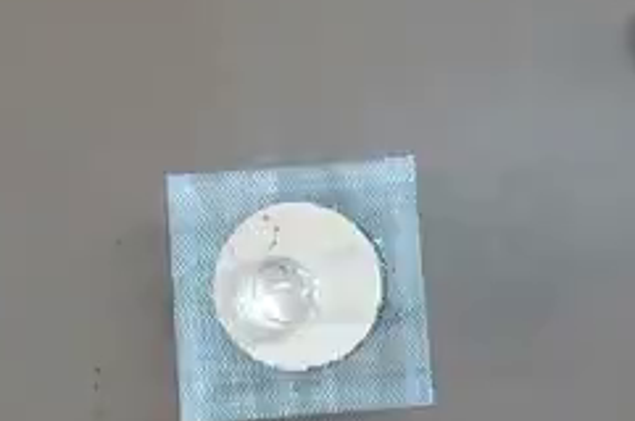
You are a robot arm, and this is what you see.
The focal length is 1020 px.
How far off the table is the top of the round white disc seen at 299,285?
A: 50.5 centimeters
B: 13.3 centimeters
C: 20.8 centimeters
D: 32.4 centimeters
B: 13.3 centimeters
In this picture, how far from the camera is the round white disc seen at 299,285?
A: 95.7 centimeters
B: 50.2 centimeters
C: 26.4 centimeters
B: 50.2 centimeters
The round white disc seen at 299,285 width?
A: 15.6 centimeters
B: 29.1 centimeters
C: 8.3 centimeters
C: 8.3 centimeters
